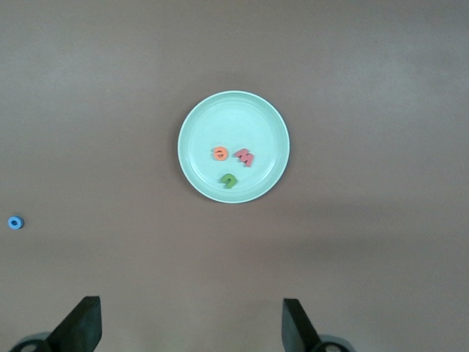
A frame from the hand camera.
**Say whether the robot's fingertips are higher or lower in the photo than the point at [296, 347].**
higher

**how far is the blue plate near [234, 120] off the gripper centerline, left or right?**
5.1 centimeters right

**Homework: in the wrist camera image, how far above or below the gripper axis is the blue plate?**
14.4 centimeters up

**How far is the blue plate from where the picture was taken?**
55.8 centimeters

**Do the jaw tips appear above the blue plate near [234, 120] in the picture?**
no

